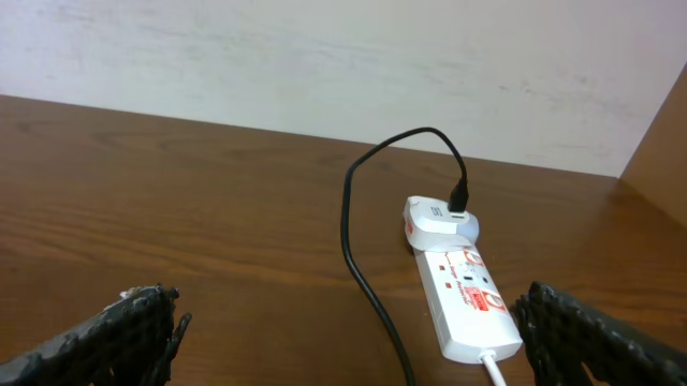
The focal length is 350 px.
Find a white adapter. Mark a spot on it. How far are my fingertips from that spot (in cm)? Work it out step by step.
Where the fingertips would meet: at (339, 319), depth ≈ 9.5 cm
White adapter: at (478, 336), depth ≈ 26.2 cm
Forward = object depth - fingertip depth = 26.2 - 9.5 = 16.7 cm
Right of the fingertips ≈ 10.5 cm
Down from the fingertips ≈ 7.5 cm
Straight-line distance = sqrt(forward^2 + right^2 + down^2) = sqrt(16.7^2 + 10.5^2 + 7.5^2) = 21.1 cm
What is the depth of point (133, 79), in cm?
56.7
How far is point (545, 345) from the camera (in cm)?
8.2
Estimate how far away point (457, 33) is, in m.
0.532
